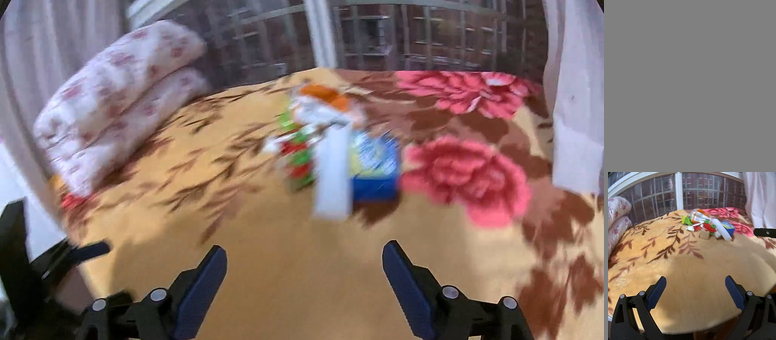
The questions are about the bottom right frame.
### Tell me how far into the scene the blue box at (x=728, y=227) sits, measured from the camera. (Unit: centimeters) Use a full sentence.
From where the picture was taken, the blue box at (x=728, y=227) is about 29.5 cm away.

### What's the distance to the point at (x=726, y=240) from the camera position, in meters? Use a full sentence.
The distance from the camera to the point at (x=726, y=240) is 0.289 m.

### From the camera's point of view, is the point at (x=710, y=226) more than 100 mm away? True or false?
True

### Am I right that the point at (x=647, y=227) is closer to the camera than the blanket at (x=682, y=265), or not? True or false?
False

